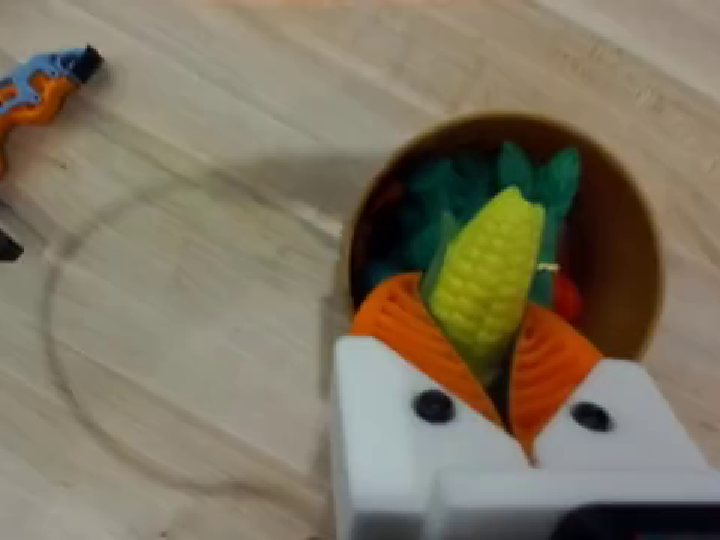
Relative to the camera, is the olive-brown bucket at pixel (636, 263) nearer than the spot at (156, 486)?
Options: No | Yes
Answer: Yes
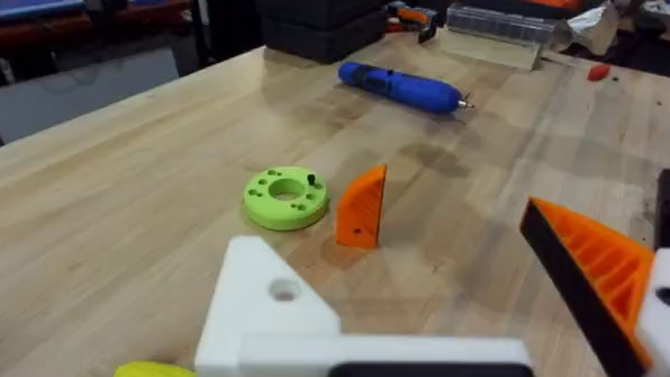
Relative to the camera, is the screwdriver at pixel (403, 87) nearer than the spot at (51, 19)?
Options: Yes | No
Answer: Yes
